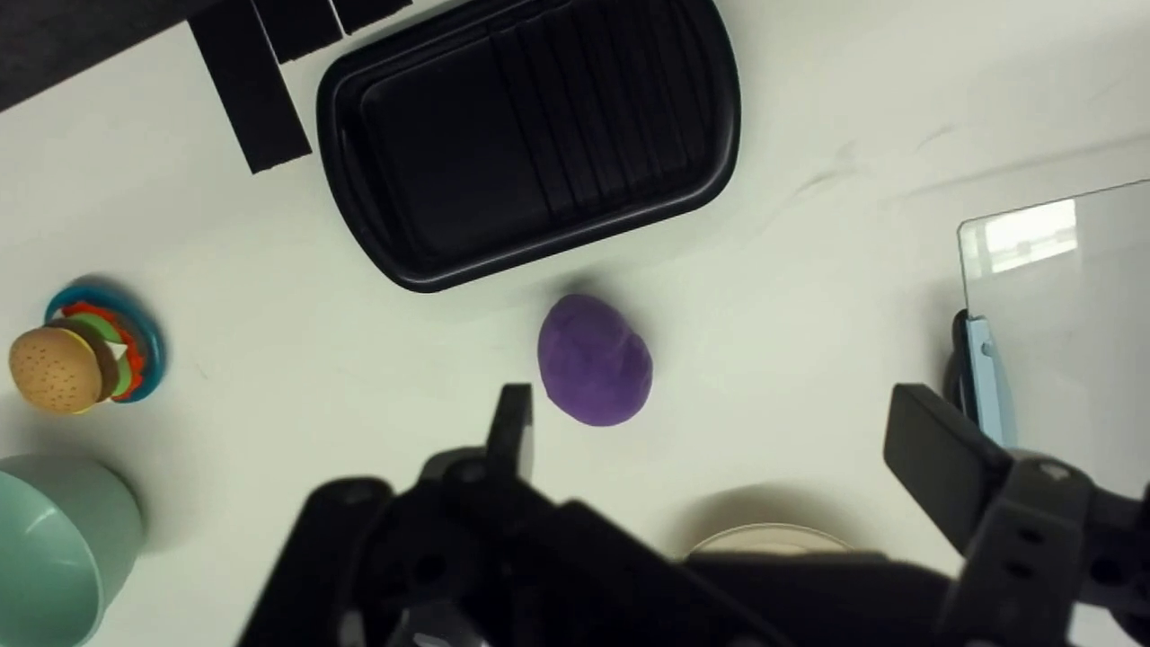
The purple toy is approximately 8.1 centimeters in width.
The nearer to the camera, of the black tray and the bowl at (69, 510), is the black tray.
